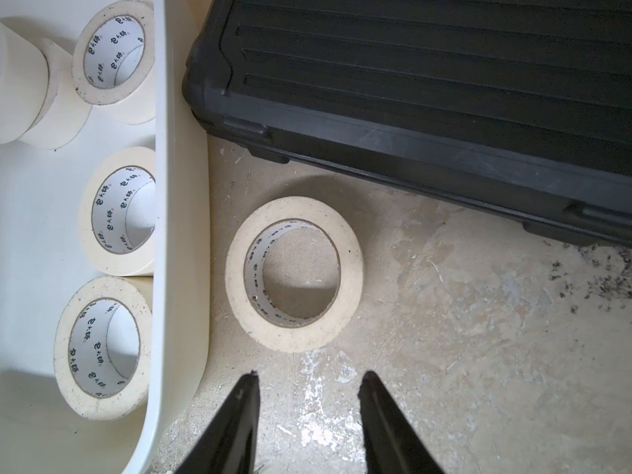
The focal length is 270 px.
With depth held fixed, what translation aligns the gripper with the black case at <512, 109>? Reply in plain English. The lateral and vertical move bringing the gripper in line with the black case at <512, 109> is 0.115m right and 0.081m up.
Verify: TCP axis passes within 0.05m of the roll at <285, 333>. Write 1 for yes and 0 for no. 0
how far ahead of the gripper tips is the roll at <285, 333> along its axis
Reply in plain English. Depth-wise, along the approach, the roll at <285, 333> lies in front of the fingers by 0.090m.
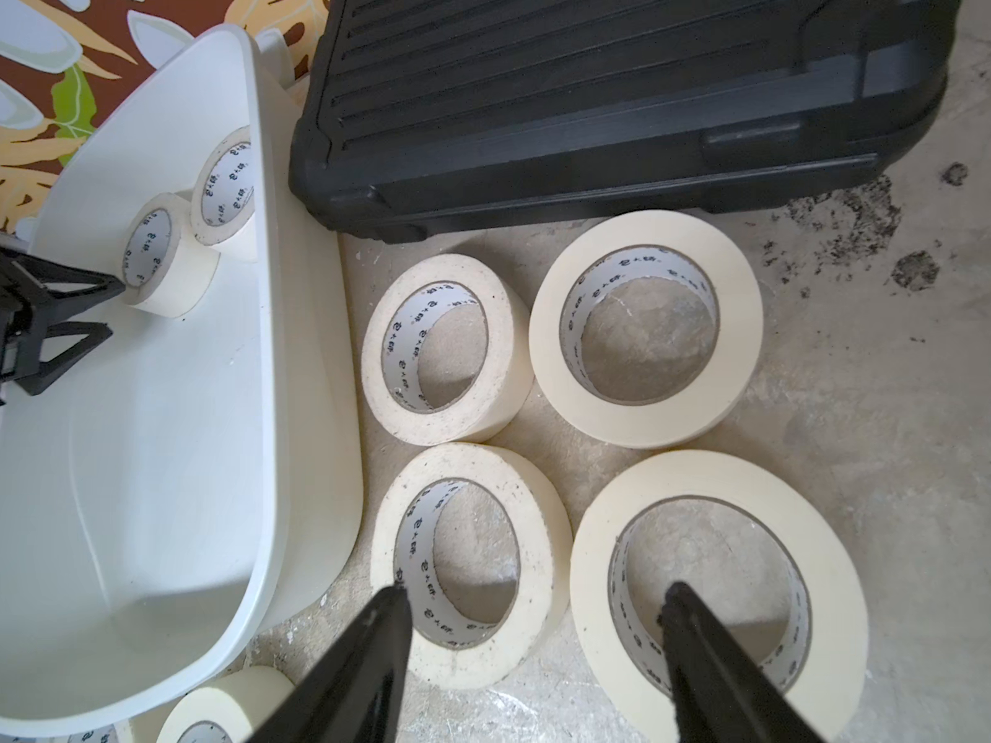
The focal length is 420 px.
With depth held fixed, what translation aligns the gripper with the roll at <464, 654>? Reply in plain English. The lateral and vertical move bringing the gripper in line with the roll at <464, 654> is 0.034m left and 0.130m down.
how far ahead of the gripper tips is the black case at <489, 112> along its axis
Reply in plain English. Depth-wise, along the approach, the black case at <489, 112> lies in front of the fingers by 0.200m.
